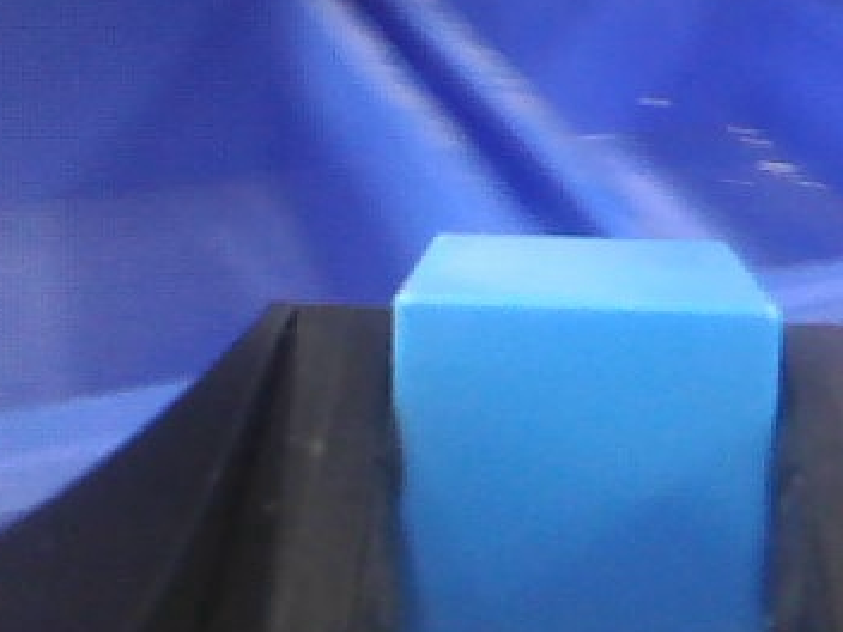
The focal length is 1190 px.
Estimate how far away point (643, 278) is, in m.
0.108
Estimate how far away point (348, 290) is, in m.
0.625
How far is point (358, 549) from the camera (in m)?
0.086
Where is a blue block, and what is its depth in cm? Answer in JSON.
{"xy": [590, 379], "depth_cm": 10.2}
